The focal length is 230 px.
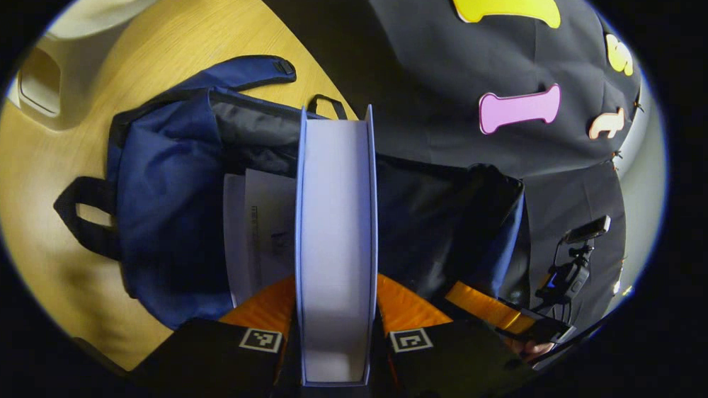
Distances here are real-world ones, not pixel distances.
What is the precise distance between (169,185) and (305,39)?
1.310 feet

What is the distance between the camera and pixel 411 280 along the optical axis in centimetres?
19.6

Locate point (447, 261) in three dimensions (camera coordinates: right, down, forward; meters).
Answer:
(0.090, 0.070, 0.196)

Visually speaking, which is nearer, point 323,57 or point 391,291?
point 391,291

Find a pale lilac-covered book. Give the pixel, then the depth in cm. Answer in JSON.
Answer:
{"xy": [335, 235], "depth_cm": 10.8}

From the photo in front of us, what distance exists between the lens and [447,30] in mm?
282

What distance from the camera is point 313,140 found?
115 millimetres

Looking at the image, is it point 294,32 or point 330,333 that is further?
point 294,32

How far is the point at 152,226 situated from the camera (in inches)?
4.41

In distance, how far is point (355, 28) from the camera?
0.981 ft

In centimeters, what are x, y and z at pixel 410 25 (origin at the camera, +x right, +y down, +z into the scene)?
(11.4, -35.4, 28.1)

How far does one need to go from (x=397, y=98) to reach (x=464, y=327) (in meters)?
0.553

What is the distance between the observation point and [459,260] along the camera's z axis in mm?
191

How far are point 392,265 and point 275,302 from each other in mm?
129

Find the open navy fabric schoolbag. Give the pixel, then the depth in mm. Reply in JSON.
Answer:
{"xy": [171, 207], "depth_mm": 127}

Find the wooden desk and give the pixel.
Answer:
[64, 256]

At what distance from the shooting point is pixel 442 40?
30.8 centimetres

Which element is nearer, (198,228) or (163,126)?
(163,126)

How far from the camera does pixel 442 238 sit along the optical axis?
20.1cm

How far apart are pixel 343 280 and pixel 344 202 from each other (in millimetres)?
45
